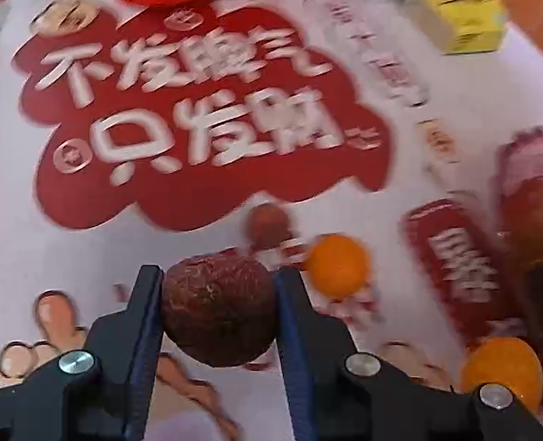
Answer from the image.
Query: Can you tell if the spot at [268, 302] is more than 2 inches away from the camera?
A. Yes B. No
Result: A
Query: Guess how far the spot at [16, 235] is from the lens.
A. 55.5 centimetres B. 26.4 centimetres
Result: B
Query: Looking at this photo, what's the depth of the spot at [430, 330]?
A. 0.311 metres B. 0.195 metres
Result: A
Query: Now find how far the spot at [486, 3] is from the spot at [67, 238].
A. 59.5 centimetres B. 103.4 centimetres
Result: A
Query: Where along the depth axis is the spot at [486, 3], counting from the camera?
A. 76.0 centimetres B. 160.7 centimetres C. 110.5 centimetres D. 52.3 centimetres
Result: D
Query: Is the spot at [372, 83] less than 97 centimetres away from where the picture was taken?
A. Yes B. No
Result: A
